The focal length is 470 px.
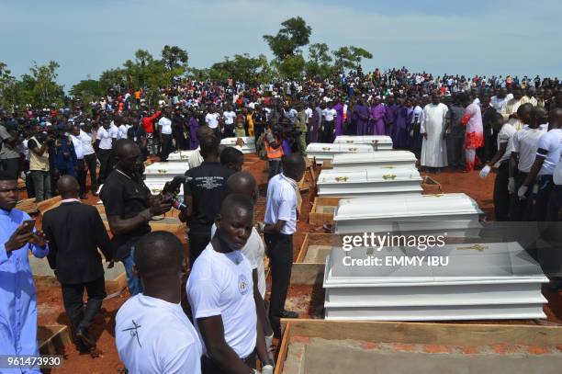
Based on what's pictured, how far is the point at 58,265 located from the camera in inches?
150

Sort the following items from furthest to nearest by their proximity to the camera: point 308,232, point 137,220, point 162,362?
point 308,232 > point 137,220 > point 162,362

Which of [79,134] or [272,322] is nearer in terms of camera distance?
[272,322]

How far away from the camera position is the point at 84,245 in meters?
3.82

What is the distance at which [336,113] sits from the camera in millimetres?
15320

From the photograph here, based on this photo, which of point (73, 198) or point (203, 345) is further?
point (73, 198)

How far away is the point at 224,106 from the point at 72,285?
15478 millimetres

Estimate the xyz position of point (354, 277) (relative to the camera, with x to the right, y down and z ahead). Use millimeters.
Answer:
(708, 862, 4504)

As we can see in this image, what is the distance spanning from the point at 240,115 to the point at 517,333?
12.2 m

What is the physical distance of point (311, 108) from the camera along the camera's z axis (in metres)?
16.2

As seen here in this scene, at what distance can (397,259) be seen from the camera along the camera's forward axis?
15.8 ft

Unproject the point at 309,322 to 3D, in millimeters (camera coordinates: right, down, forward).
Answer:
(253, 1220, 4250)

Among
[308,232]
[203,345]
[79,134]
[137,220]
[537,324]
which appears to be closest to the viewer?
[203,345]

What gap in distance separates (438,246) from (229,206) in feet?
11.6

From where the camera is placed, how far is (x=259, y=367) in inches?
135

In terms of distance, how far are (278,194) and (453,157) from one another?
8.39m

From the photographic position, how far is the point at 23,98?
20.4 metres

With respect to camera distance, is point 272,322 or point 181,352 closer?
point 181,352

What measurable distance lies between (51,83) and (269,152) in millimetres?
17926

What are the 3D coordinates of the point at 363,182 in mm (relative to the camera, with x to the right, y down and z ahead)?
(1430, -80, 8180)

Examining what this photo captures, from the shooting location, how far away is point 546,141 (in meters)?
5.05

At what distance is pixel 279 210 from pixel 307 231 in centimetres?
361

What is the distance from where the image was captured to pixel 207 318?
210 cm
